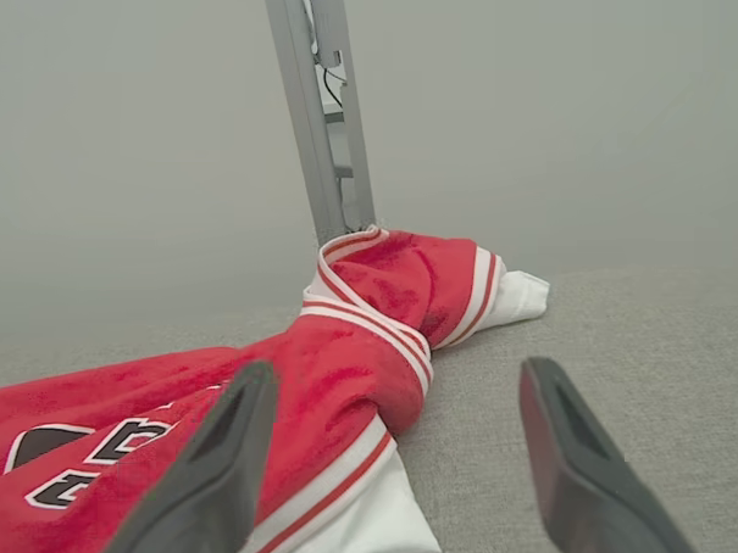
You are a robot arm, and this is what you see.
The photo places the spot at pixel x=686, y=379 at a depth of 11.5 in.
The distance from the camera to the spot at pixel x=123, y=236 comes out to 28.2 in.
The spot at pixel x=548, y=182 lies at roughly 27.0 in from the camera.
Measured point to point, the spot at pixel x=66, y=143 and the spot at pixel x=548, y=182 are 21.1 in apart.
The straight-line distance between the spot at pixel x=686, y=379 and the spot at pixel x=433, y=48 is 17.6 in.
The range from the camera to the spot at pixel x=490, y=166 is 26.7 in.
